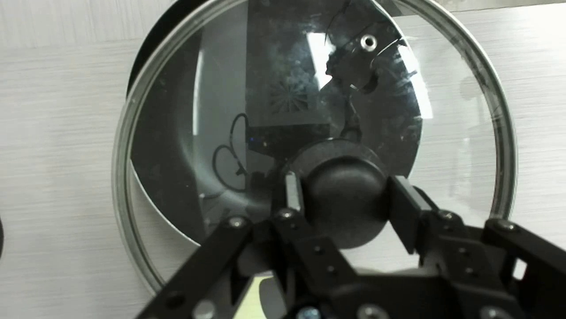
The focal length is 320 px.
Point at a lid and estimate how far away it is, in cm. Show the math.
Location: (272, 75)
Edge pixels: (114, 159), (498, 82)
Size in the image = √((498 − 114)² + (159 − 82)²) = 392 px
Physical size ≈ 24.5 cm
Distance = focal length × physical size / size in the image = 320 × 24.5 / 392 = 20.0 cm
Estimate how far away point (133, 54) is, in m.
0.36
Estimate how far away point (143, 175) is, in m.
0.21
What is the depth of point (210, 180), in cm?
21.3
